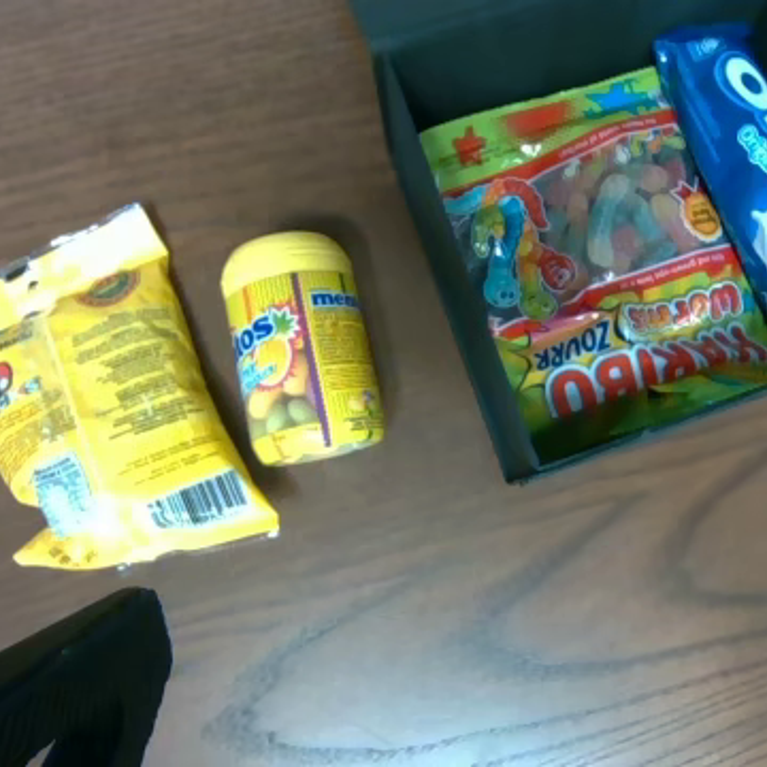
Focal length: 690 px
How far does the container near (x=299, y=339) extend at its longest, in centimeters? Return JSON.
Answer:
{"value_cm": 9.3}
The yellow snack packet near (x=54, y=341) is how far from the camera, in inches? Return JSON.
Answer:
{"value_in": 11.7}
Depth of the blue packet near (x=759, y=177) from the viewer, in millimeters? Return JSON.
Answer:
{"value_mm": 315}
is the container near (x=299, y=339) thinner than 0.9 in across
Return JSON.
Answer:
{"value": false}
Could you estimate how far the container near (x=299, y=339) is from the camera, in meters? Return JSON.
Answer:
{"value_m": 0.276}
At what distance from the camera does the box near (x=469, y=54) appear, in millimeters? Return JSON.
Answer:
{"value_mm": 289}
